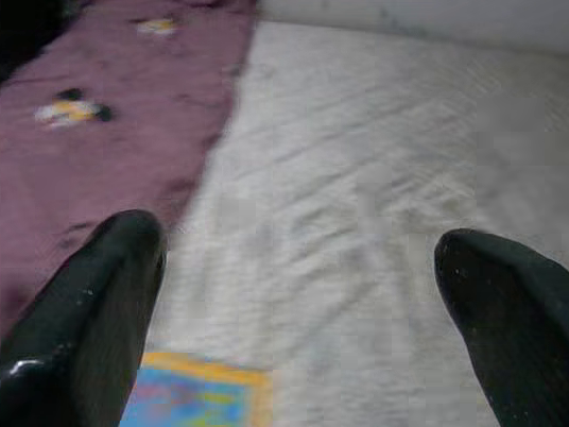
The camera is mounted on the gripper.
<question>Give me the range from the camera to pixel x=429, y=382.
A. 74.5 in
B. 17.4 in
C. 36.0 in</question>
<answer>B</answer>
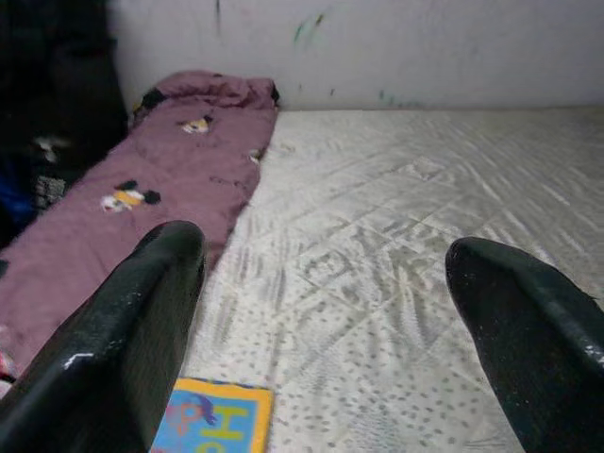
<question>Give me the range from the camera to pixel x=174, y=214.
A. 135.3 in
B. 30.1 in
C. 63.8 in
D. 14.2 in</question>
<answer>B</answer>
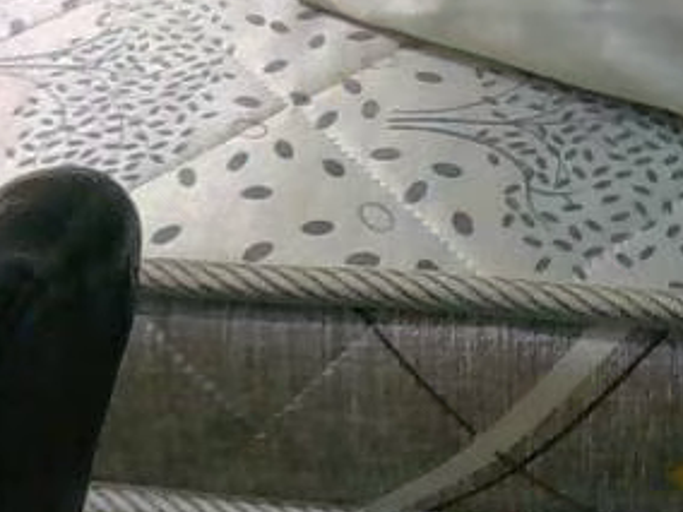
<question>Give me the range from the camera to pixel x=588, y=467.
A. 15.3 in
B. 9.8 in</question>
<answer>B</answer>
